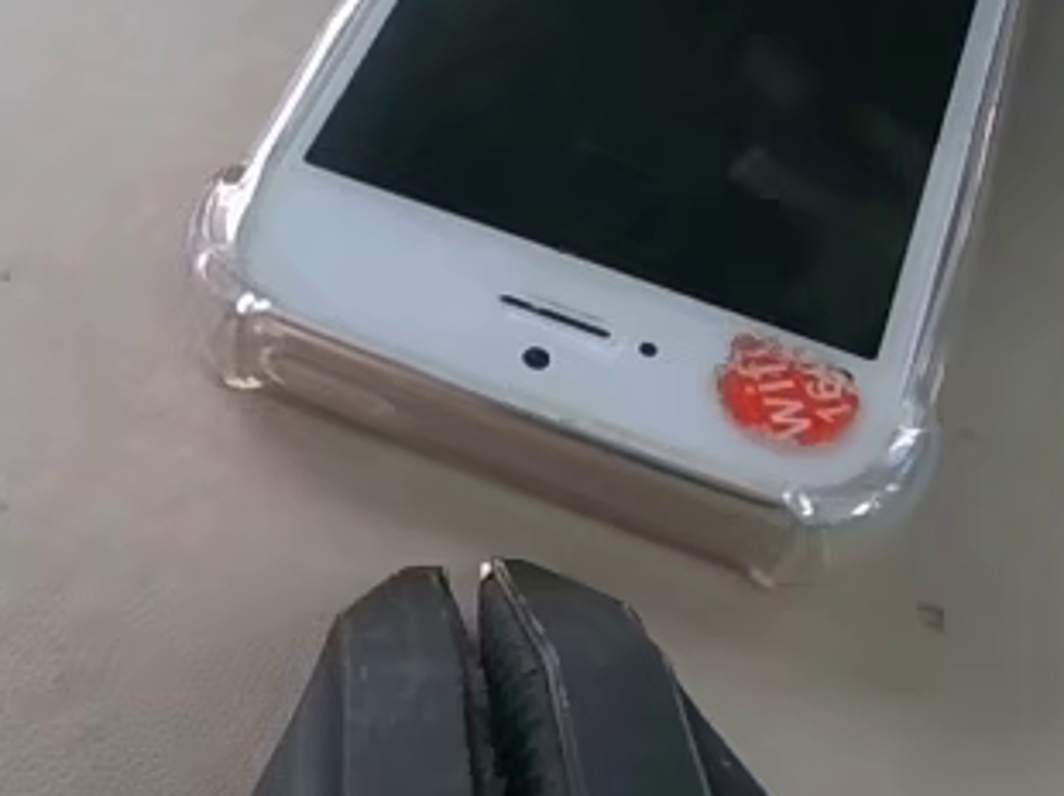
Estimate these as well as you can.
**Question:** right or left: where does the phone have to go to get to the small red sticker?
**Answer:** Right

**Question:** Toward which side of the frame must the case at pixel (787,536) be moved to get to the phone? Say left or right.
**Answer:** Left

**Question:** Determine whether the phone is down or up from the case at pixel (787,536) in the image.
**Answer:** Up

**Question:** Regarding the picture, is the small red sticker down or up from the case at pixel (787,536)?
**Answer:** Up

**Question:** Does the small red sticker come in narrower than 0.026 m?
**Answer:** Yes

